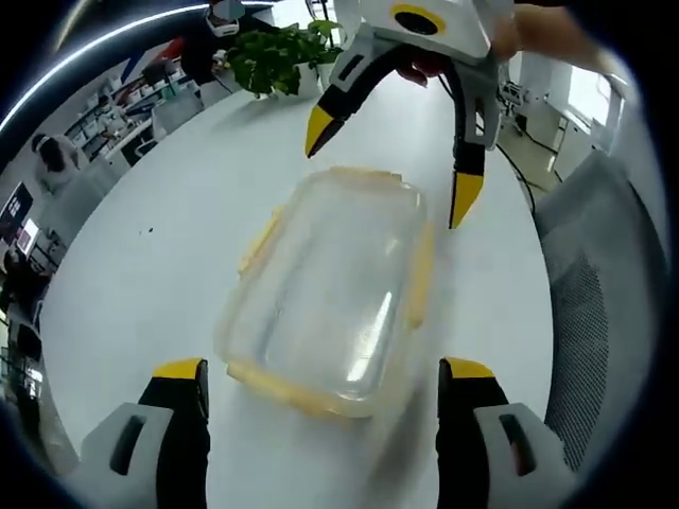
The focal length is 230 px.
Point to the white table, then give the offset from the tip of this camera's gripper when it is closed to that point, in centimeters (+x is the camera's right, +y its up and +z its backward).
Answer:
(159, 244), offset (-27.2, 7.1, -15.0)

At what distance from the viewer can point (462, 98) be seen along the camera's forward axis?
10.6 centimetres

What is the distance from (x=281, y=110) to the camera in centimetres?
51.8

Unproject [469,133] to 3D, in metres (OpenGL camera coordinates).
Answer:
(0.093, 0.086, -0.118)

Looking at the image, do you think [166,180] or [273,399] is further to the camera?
[166,180]

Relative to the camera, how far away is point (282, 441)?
12.9 centimetres

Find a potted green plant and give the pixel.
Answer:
(277, 53)

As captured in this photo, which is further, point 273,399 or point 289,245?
point 289,245

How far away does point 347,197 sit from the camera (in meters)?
0.269

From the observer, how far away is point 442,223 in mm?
233

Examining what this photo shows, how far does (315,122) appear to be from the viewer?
16.3 centimetres

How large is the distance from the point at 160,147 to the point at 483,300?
1.055m

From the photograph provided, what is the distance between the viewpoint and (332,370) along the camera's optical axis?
16.1 centimetres

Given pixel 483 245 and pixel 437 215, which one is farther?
pixel 437 215

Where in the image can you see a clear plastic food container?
(329, 286)

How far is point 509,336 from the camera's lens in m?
0.152

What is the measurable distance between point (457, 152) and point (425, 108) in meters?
0.473

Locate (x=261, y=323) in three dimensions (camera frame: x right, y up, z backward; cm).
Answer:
(-6.6, -6.0, -19.0)

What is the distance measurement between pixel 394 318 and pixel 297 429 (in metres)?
0.122

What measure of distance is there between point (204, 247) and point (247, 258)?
7.7cm

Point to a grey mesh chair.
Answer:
(604, 286)
